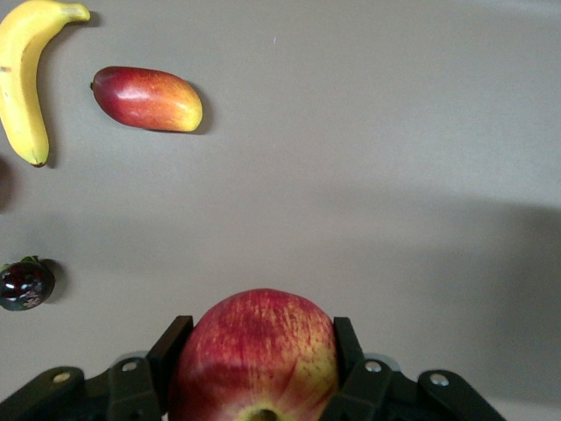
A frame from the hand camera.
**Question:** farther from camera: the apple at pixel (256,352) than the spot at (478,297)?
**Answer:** no

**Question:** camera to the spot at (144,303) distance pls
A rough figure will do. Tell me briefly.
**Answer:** Roughly 450 mm from the viewpoint.

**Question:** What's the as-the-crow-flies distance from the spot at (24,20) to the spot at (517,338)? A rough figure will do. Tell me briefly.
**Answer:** ~714 mm

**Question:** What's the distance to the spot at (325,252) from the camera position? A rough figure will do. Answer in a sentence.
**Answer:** I'd estimate 438 mm.

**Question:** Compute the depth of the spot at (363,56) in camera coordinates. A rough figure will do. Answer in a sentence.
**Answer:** The spot at (363,56) sits about 399 mm away.

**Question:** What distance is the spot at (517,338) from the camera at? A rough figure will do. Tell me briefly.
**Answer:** Depth: 456 mm.

